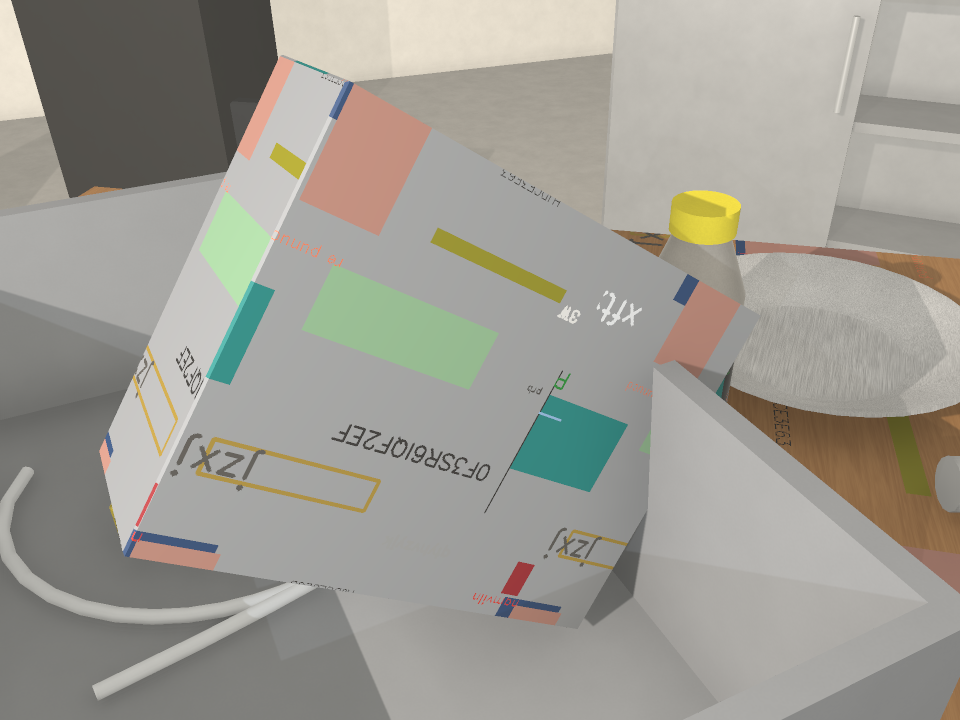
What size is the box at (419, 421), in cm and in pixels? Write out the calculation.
True size ~ 19.5 cm
Edge pixels: (176, 283), (628, 541)
Size in pixels = sqrt((628 - 176)**2 + (541 - 283)**2) = 520 px
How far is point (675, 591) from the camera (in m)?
0.34
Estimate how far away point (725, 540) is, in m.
0.30
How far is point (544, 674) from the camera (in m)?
0.34
